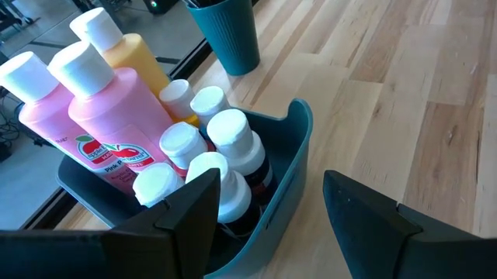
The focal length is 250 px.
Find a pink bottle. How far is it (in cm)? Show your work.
Location: (116, 109)
Endpoints: (90, 133), (138, 76)
Size in pixels = √((138 − 90)² + (133 − 76)²) = 75 px
True size ≈ 4.6 cm
Depth = focal length × true size ÷ size in pixels = 250 × 4.6 ÷ 75 = 15.3 cm
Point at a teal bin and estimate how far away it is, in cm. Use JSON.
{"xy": [283, 132], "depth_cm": 22.3}
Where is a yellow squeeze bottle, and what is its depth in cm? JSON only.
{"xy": [123, 49], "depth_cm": 18.9}
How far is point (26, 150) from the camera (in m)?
2.030
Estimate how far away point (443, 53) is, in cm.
28.3
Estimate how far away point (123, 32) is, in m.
3.050
